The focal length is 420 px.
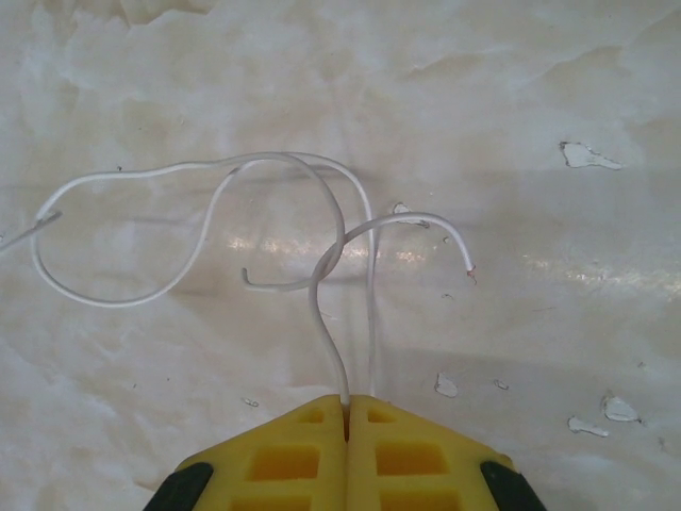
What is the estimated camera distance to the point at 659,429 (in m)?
0.113

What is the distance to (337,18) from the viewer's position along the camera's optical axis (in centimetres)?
13.7

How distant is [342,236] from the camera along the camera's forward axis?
13.8 centimetres

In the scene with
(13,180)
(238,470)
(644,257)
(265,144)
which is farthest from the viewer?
(13,180)

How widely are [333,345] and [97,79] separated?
14.1 centimetres

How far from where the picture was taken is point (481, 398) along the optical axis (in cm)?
12.6

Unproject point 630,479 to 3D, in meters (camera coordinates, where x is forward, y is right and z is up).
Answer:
(0.115, 0.081, -0.061)

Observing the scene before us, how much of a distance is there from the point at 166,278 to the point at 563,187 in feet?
0.453

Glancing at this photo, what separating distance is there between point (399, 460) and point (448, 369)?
6.1 cm

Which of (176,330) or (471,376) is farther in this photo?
(176,330)

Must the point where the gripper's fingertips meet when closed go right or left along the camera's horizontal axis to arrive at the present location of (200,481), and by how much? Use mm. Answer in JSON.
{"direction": "left", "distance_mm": 21}

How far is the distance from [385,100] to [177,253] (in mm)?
93

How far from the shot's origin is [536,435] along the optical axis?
0.400 feet

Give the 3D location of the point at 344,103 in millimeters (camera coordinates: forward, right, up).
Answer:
(137, 1, 51)

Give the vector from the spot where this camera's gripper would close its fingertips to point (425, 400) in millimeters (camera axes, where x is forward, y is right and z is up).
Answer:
(38, 26, -9)

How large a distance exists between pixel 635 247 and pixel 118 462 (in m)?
0.197

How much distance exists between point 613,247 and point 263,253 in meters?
0.107

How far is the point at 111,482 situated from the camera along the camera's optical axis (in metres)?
0.167

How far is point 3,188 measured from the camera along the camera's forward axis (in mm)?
181

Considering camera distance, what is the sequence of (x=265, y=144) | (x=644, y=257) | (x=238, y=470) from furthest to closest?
1. (x=265, y=144)
2. (x=644, y=257)
3. (x=238, y=470)

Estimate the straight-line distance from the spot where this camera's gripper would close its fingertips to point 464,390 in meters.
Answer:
0.051

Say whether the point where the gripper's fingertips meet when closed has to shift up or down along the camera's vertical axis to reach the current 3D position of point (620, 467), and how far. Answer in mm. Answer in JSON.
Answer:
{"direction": "down", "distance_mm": 23}

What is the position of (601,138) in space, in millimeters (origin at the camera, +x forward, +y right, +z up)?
(116, 73, 34)

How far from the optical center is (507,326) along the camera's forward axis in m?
0.124

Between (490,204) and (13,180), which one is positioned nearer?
(490,204)

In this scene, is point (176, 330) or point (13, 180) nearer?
point (176, 330)

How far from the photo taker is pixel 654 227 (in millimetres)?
113
